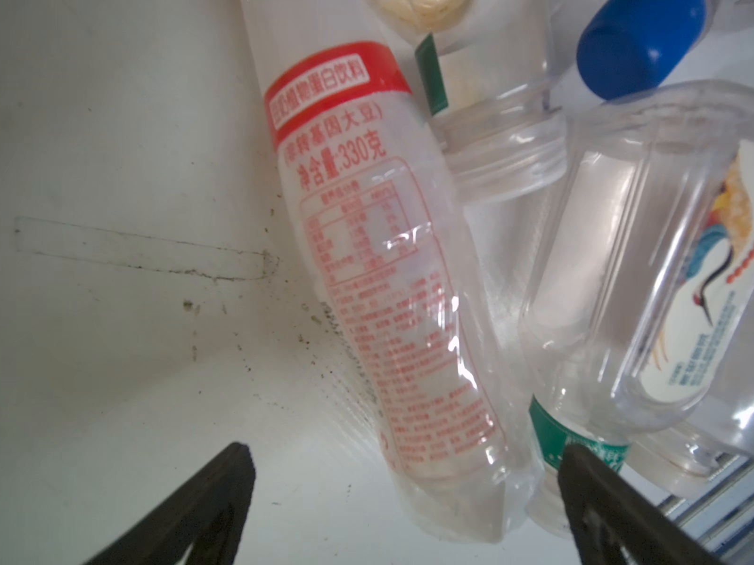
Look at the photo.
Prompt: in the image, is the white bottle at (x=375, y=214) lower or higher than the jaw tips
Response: Higher.

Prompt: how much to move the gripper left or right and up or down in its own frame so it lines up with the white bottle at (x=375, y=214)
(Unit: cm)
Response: Left 0.8 centimeters, up 6.6 centimeters.

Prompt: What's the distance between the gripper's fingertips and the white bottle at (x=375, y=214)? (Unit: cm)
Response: 6.8 centimeters.

